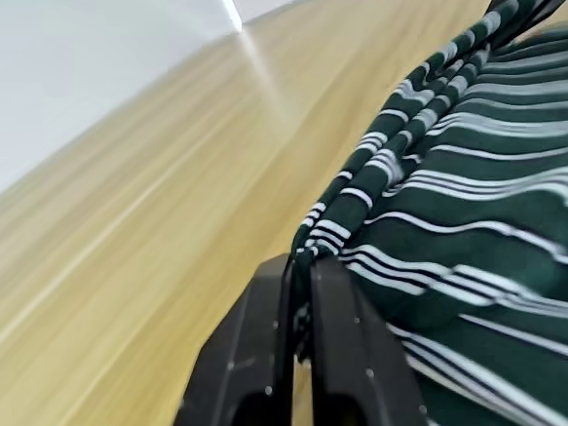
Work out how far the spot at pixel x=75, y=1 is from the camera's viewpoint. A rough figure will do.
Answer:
~58 cm
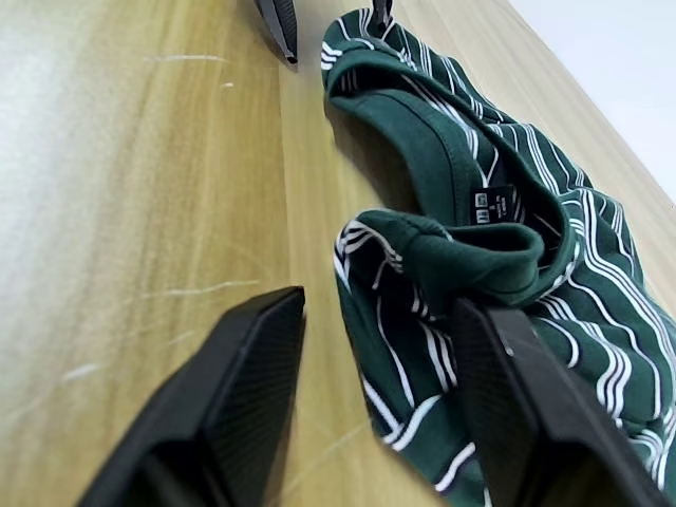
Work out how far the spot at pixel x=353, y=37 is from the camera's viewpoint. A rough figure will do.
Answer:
~20 cm
